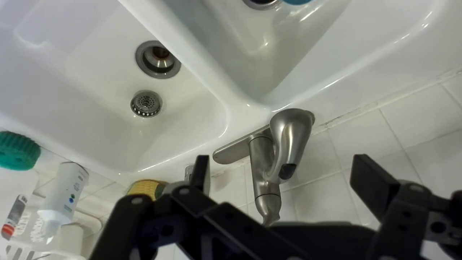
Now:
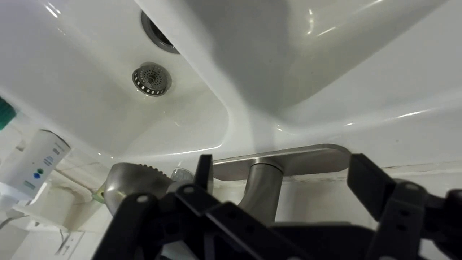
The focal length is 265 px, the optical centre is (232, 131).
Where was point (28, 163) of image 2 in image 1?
[63, 190]
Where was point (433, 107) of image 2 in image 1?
[351, 70]
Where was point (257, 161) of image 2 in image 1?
[252, 137]
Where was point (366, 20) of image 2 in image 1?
[299, 29]
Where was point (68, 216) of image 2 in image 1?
[82, 249]
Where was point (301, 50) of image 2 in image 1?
[262, 57]
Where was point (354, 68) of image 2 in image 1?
[301, 60]
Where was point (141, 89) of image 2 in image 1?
[138, 113]
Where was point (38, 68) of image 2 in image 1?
[54, 110]
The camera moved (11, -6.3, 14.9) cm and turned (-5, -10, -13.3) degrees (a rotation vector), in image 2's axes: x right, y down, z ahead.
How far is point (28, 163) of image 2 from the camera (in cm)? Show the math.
In image 1: (63, 190)
Lens distortion: small
With the camera's turn undone = (63, 190) rotated by (5, 10, 13.3) degrees = (118, 131)
Disparity in x = 118 - 28 = 90 px
Pixels from centre = 118 - 232 = -114 px
Depth = (focal length * move right - pixels from centre * move ahead) / disparity = (265 * 11 - (-114) * 14.9) / 90 = (2915 - (-1698.6)) / 90 = 4613.6 / 90 = 51.3 cm
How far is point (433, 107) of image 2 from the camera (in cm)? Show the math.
In image 1: (351, 70)
Lens distortion: small
With the camera's turn undone = (351, 70) rotated by (5, 10, 13.3) degrees = (431, 76)
Disparity in y = 76 - 107 = -31 px
Pixels from centre = 76 - 131 = -55 px
Depth = (focal length * move down - pixels from centre * move ahead) / disparity = (265 * (-6.3) - (-55) * 14.9) / (-31) = (-1669.5 - (-819.5)) / (-31) = -850 / (-31) = 27.4 cm
